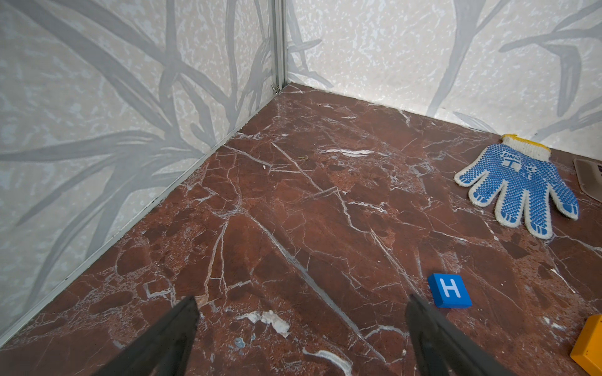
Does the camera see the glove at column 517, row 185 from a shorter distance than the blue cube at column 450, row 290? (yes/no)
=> no
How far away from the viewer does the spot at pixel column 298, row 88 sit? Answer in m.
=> 0.534 metres
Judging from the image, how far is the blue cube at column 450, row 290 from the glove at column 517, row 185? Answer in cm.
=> 24.0 centimetres
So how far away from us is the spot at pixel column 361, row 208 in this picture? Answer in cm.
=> 30.7 centimetres
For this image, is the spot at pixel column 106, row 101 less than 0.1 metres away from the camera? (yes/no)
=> no
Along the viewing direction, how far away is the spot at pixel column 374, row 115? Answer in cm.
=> 46.2 centimetres
